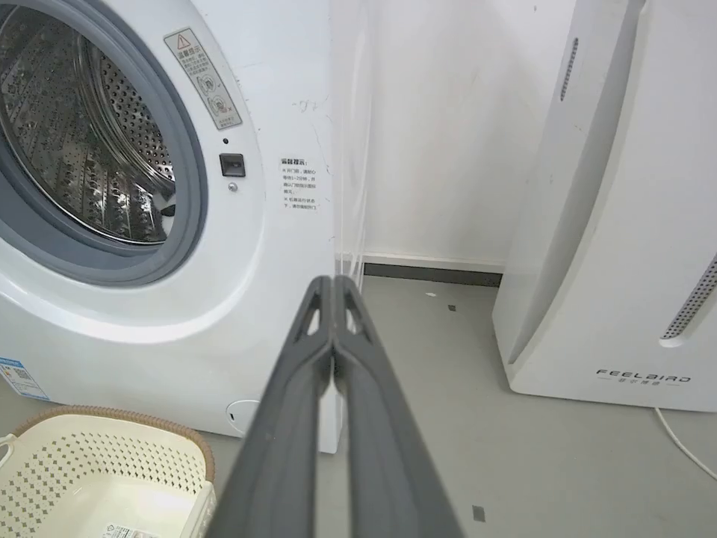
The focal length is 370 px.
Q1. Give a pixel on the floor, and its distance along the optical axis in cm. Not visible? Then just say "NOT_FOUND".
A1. 427,344, 80.7 cm

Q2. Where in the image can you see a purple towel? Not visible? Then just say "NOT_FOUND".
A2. NOT_FOUND

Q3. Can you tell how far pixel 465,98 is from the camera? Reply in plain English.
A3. About 73.1 cm.

